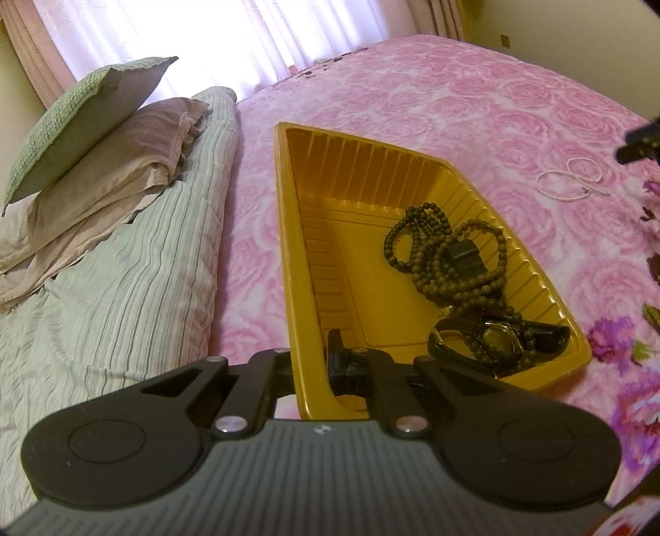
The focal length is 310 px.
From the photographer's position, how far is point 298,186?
11.51 inches

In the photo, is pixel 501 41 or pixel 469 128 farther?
pixel 501 41

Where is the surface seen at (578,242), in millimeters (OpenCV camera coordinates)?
(260, -20, 233)

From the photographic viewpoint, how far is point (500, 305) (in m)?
0.198

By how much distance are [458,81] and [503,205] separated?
1.521 ft

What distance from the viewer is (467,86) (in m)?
0.546

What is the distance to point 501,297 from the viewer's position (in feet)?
0.734

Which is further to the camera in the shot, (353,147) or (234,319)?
(234,319)

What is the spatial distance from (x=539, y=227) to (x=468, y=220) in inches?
3.70

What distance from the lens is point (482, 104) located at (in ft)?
1.547

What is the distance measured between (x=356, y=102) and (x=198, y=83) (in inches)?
52.47

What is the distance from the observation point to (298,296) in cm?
13.5

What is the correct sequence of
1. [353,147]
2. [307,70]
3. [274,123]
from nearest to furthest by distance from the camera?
[353,147], [274,123], [307,70]

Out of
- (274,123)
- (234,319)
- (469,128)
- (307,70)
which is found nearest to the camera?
(234,319)

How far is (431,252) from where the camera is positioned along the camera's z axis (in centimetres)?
26.3

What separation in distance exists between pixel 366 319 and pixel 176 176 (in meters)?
0.471

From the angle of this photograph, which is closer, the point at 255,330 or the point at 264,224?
the point at 255,330

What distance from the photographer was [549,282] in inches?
7.52

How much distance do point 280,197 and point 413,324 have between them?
0.131 meters

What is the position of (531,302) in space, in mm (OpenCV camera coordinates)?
(162, 32, 199)

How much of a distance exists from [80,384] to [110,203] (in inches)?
15.59

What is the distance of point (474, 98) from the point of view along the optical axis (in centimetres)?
49.7

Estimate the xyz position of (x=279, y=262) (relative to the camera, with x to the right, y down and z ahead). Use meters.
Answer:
(-0.055, 0.001, 0.377)
